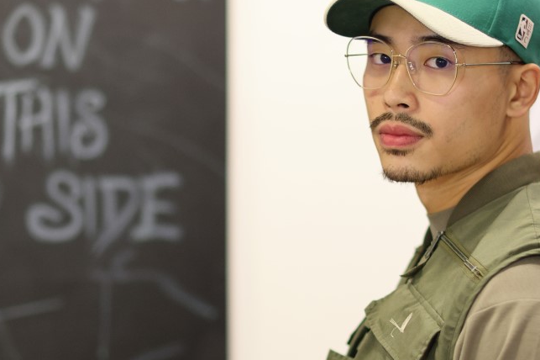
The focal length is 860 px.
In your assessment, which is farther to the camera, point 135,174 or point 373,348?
point 135,174

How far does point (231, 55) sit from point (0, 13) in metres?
0.46

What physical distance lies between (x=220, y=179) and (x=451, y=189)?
0.76 meters

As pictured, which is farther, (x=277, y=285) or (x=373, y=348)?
(x=277, y=285)

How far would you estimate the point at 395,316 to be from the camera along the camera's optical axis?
1005 mm

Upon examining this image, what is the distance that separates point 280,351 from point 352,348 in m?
0.70

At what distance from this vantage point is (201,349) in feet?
5.69

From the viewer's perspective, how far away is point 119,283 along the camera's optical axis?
1724 mm

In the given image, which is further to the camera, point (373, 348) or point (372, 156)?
point (372, 156)

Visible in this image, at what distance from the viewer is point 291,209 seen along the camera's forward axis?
1815mm

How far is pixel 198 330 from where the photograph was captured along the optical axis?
1.74 meters

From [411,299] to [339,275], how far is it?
825 mm

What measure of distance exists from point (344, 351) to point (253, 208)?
0.36 m

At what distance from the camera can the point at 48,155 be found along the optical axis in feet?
5.64

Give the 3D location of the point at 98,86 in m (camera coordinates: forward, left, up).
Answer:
(1.74, 0.34, 0.19)

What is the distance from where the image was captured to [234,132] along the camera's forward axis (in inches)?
71.3

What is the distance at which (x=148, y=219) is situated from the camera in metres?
1.74

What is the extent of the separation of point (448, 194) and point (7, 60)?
3.31 ft

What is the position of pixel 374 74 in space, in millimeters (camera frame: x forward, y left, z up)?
(1112, -134, 135)

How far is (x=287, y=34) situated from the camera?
1.82m

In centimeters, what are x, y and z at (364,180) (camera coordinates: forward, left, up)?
(184, -20, 0)
